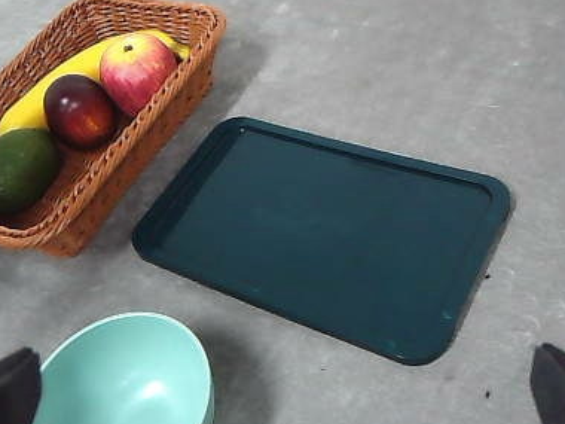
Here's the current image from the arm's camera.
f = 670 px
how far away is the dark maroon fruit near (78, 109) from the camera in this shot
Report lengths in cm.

57.6

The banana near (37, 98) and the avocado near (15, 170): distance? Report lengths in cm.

9.1

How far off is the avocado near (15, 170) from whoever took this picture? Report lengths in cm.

55.1

